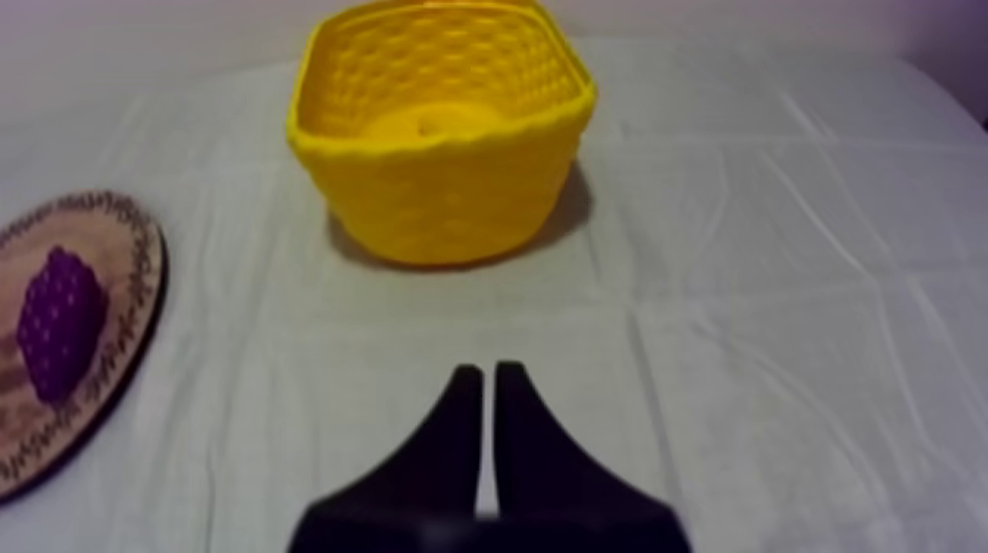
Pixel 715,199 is 0.000 meters above the work surface.
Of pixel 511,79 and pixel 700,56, pixel 700,56 is lower.
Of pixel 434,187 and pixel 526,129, pixel 526,129 is higher.
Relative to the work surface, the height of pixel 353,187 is 0.078 meters.
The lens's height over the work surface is 0.270 meters.
